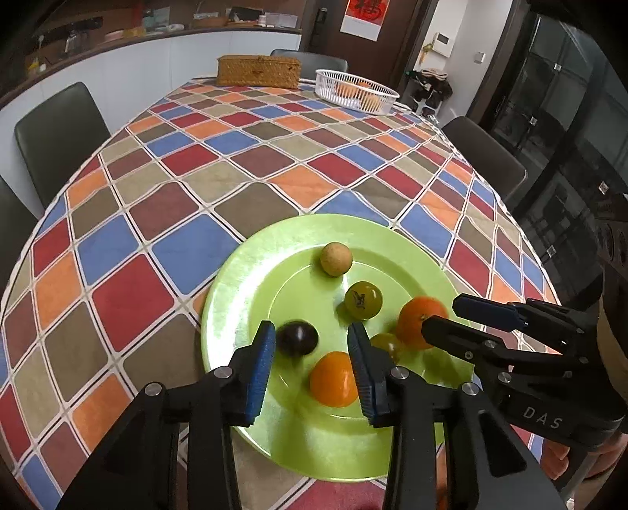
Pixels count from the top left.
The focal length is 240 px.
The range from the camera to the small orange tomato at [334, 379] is 13 centimeters.
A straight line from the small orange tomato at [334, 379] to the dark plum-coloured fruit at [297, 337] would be 3 centimeters long.
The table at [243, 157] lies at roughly 30 centimeters from the camera.
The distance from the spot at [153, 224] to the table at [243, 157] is 16 centimeters.
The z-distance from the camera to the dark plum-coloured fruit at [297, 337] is 15 centimeters.
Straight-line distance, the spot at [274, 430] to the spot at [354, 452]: 5 centimeters.
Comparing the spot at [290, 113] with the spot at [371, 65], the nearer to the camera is the spot at [290, 113].
